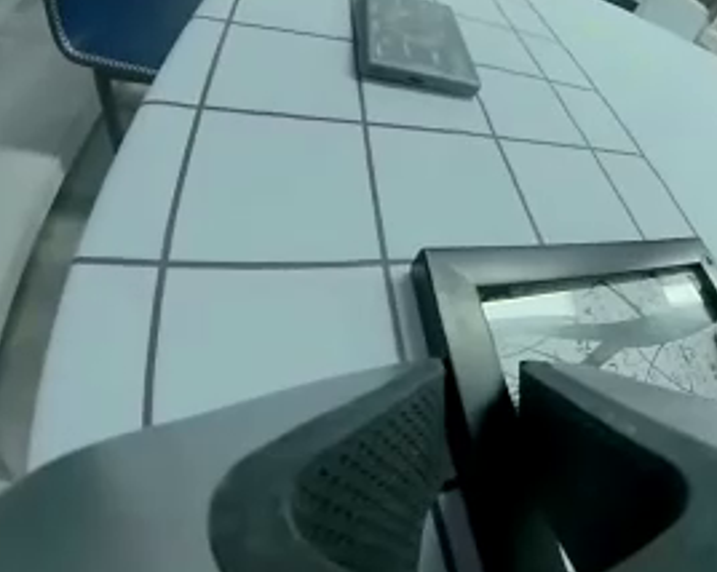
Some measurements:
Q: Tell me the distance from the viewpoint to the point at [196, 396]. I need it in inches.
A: 4.2 in.
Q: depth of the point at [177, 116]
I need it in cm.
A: 14.8 cm.
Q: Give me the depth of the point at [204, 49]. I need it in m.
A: 0.169 m.
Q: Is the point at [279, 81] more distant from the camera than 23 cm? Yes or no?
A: No.
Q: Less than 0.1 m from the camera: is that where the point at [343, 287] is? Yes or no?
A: No.
